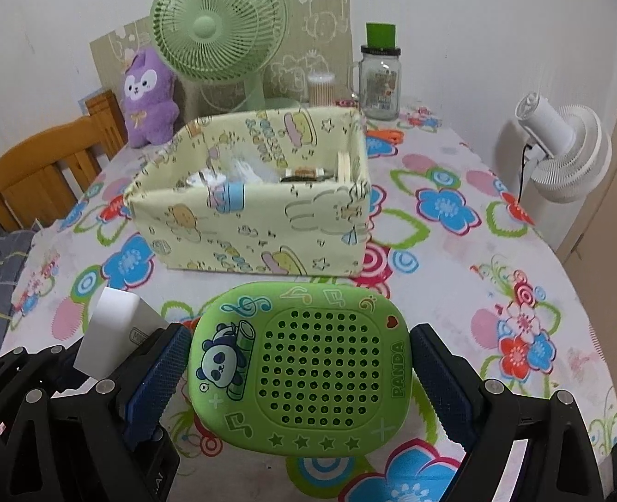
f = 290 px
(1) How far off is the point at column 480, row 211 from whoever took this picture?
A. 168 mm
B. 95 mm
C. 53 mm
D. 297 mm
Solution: D.
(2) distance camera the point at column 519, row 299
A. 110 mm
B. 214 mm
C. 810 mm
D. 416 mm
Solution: B.
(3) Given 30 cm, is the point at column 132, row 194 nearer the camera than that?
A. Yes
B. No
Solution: A.
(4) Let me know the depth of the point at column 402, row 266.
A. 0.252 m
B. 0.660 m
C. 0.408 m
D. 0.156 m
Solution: A.
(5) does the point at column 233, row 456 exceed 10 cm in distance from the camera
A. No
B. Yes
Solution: B.
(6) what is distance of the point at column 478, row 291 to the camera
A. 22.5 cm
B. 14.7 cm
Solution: A.
